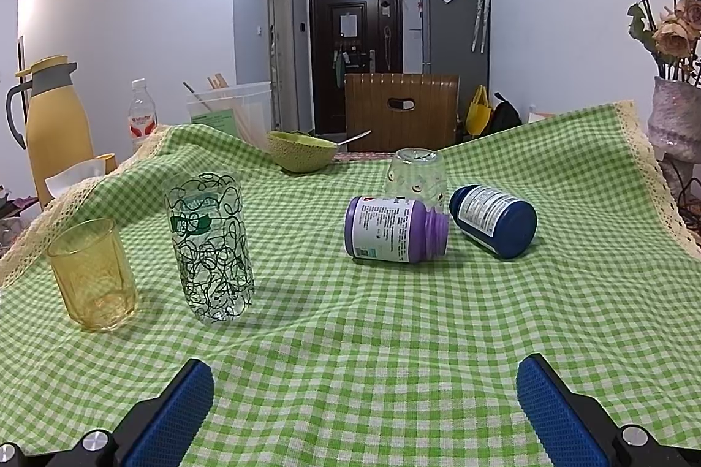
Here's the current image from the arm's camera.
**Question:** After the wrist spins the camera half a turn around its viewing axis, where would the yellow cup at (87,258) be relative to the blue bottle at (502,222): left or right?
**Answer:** right

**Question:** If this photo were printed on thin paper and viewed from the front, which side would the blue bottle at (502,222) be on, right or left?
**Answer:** right

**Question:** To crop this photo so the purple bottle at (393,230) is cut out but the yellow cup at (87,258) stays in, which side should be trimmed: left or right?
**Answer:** right

